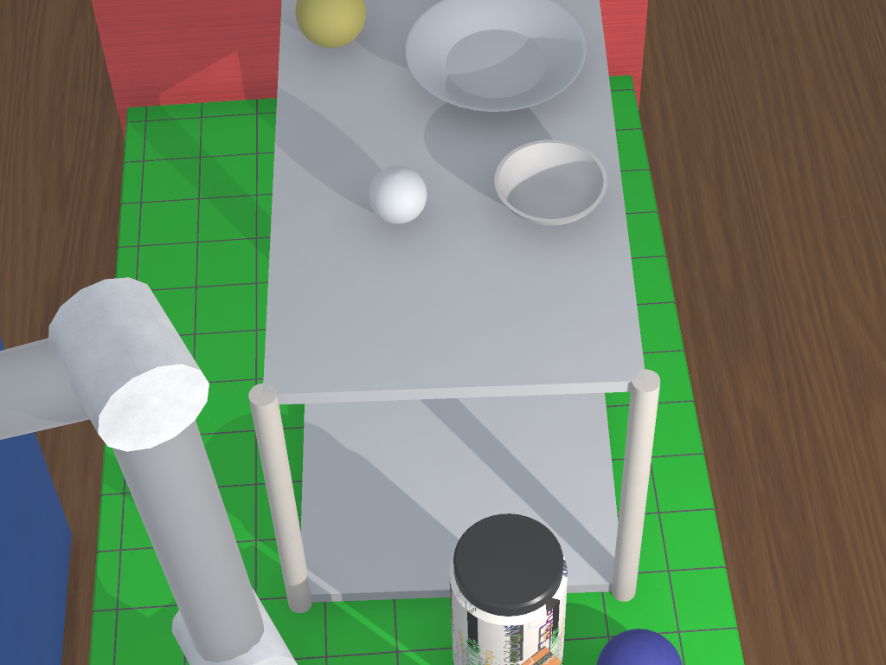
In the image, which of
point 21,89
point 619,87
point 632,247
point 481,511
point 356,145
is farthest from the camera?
point 21,89

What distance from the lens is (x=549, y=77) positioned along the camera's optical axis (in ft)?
4.504

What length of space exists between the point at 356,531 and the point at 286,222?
292 millimetres

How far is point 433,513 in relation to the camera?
4.775 feet

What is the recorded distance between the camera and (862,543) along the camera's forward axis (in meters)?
2.393

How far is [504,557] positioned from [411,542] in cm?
18.4

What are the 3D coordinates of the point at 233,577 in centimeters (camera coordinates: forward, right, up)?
(116.1, -14.0, -16.3)

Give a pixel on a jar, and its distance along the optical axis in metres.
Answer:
(507, 591), 1.251 metres

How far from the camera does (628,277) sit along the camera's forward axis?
1.254 metres

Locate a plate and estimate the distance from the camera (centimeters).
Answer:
(496, 52), 139.9 centimeters

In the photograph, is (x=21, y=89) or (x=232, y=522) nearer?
(x=232, y=522)

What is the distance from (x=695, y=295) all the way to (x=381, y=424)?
4.096 feet

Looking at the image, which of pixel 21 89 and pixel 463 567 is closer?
pixel 463 567

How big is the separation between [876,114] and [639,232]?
1.382 meters

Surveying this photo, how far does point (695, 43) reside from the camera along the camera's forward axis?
3025 millimetres

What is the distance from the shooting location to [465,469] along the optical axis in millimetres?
1482

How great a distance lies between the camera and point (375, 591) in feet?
4.629

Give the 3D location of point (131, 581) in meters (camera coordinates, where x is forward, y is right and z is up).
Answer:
(1.437, -0.257, -0.205)

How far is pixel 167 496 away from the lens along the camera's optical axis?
1056 millimetres
